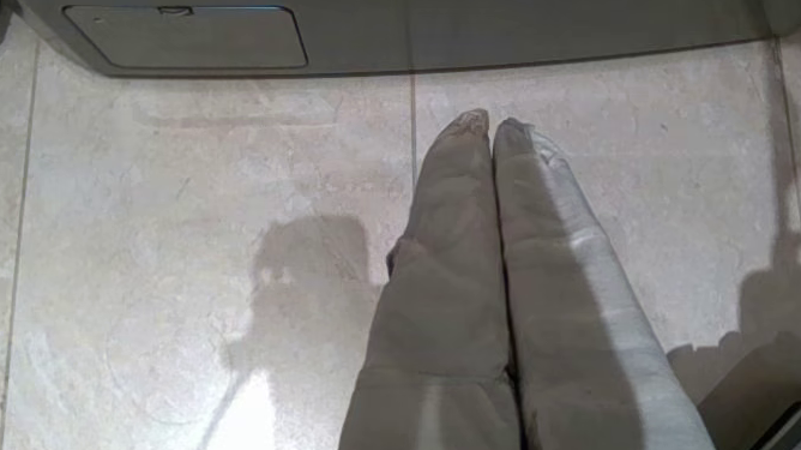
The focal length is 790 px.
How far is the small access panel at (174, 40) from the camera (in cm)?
60.0
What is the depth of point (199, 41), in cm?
60.6
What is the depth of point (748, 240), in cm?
67.4
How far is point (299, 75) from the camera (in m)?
0.69
